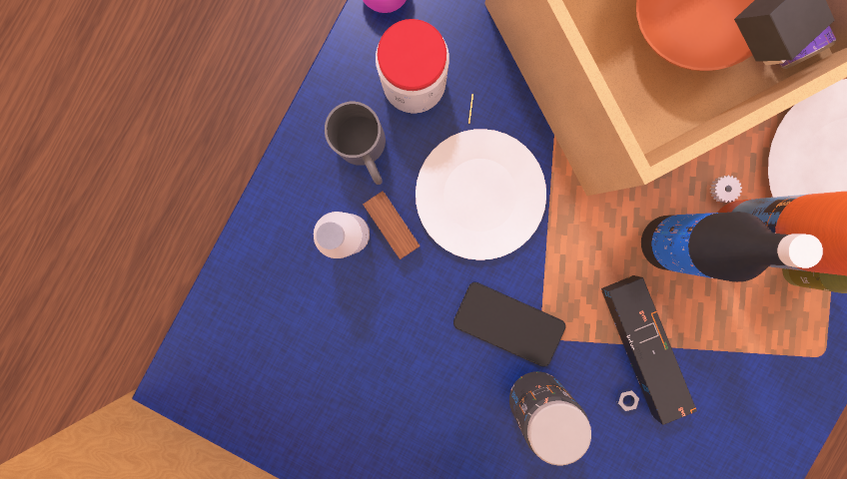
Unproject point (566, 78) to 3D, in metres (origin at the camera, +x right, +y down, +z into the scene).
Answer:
(0.160, -0.180, 0.671)

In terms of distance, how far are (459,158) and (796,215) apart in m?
0.403

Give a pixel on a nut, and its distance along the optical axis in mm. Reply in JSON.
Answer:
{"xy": [631, 403], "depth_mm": 832}

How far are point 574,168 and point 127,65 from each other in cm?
135.5

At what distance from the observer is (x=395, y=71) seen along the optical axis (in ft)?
2.278

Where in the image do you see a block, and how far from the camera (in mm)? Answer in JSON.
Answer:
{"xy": [391, 225], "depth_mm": 799}

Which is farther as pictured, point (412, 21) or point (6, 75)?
point (6, 75)

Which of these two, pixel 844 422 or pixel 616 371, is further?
pixel 844 422

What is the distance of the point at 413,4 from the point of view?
83.0cm

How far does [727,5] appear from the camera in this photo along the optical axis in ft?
2.610

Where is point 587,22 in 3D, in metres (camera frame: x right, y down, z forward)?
(0.225, -0.298, 0.826)

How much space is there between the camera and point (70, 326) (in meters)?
1.654

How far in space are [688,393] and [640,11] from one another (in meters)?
0.505

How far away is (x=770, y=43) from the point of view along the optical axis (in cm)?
66.3

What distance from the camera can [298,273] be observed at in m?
0.837

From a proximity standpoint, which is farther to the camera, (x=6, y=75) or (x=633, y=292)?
(x=6, y=75)

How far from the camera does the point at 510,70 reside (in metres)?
0.831

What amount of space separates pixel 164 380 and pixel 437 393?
38.2 centimetres

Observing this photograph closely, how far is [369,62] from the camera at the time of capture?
83.1 cm
